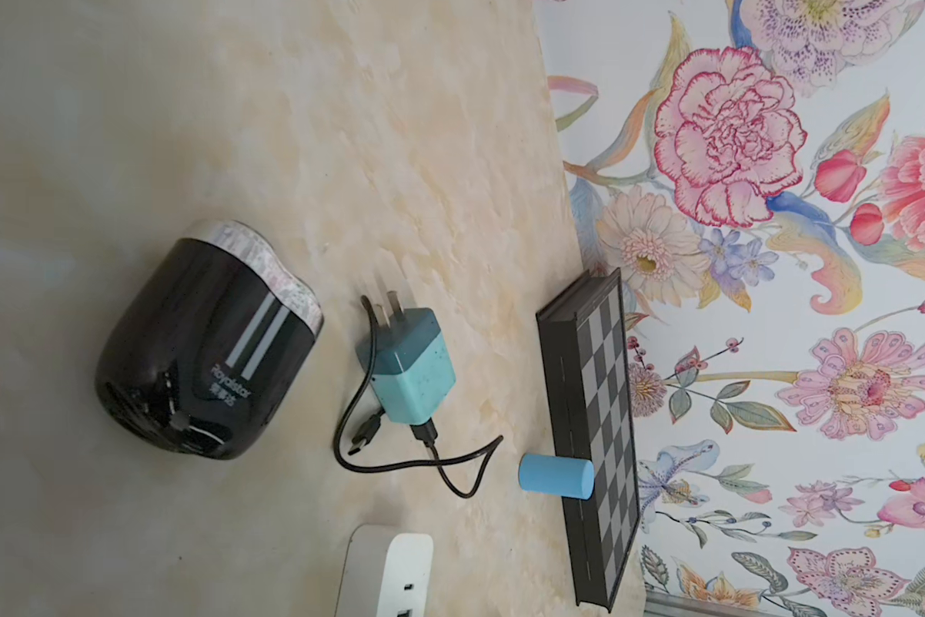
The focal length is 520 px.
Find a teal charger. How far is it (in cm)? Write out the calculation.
Position in the image: (411, 368)
Endpoints: (409, 424), (420, 308)
Apparent size = sqrt((420 - 409)^2 + (424 - 308)^2) = 117 px
Real size: about 5.6 cm
Distance = focal length * real size / apparent size = 520 * 5.6 / 117 = 24.9 cm
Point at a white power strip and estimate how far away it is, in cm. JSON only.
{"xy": [385, 574], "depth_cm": 24.7}
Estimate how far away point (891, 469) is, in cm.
63.2
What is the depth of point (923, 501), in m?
0.64
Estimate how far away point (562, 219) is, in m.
0.52
